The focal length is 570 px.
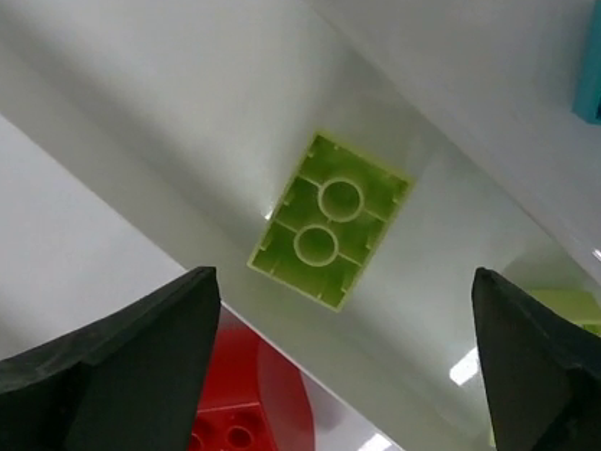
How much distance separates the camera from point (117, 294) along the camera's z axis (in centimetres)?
21.4

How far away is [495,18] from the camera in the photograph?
0.153 m

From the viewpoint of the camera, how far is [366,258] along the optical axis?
0.163m

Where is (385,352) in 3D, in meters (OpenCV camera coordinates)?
(0.030, 0.044, 0.197)

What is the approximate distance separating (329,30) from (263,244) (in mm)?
66

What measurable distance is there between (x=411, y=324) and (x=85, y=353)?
123 millimetres

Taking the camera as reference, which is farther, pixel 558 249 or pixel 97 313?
pixel 97 313

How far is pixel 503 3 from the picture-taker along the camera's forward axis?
0.152m

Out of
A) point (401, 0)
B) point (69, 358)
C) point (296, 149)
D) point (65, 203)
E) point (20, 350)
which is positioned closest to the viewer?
point (69, 358)

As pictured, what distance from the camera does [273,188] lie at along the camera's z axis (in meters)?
0.186

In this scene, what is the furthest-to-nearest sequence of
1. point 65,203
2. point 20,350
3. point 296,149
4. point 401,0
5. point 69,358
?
point 20,350 → point 65,203 → point 296,149 → point 401,0 → point 69,358

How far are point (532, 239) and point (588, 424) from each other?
11.1 centimetres

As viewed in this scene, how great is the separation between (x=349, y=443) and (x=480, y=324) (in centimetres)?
10.1

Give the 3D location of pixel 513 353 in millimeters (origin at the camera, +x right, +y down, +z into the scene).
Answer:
(42, 25, 107)

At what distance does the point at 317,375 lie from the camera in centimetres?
17.2

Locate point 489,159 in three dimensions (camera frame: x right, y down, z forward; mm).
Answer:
(57, -20, 167)

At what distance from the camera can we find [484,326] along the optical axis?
13.3 cm

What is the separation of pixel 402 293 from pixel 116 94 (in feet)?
0.371

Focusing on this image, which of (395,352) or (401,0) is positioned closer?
(401,0)

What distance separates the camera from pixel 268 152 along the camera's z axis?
18.2 cm

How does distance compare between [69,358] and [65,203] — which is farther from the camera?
[65,203]

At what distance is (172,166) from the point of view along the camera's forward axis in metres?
0.191

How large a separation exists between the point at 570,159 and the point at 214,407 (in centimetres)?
12.9
